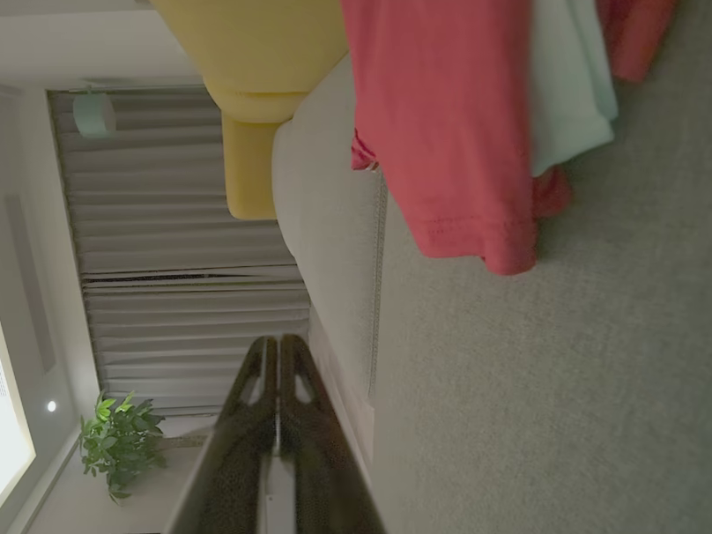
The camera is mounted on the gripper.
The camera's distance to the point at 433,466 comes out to 0.9 ft.
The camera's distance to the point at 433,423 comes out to 0.9 ft.
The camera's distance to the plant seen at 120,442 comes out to 9.7 ft.
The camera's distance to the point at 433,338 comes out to 0.9 ft.
